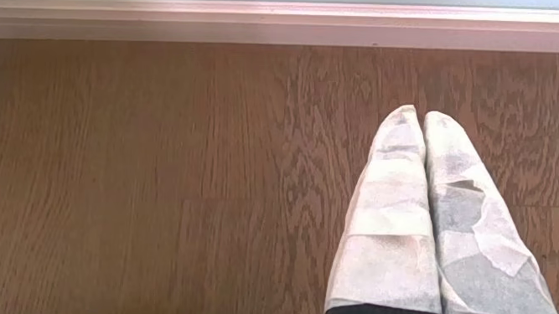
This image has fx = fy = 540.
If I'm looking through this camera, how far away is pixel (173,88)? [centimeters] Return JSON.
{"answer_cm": 80.3}
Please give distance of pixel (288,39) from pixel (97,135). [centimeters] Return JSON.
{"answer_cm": 29.8}
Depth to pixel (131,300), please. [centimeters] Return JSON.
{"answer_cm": 73.4}
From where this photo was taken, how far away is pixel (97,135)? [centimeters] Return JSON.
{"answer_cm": 80.0}
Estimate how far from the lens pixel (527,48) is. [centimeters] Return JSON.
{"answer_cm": 73.1}
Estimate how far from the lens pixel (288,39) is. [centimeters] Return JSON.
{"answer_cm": 78.5}
